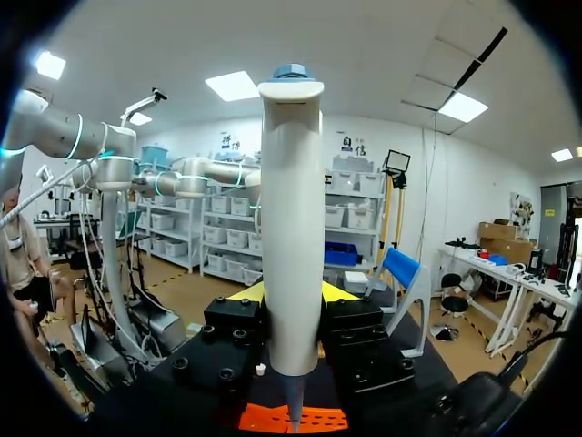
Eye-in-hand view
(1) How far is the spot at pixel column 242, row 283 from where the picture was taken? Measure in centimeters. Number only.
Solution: 251.1
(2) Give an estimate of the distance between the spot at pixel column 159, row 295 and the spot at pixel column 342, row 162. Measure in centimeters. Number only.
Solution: 297.7
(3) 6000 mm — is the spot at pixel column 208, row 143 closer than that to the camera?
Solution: yes
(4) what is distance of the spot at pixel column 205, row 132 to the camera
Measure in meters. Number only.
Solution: 3.108
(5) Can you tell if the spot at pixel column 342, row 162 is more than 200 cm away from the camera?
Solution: yes
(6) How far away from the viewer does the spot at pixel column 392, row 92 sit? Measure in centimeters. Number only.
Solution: 178.5
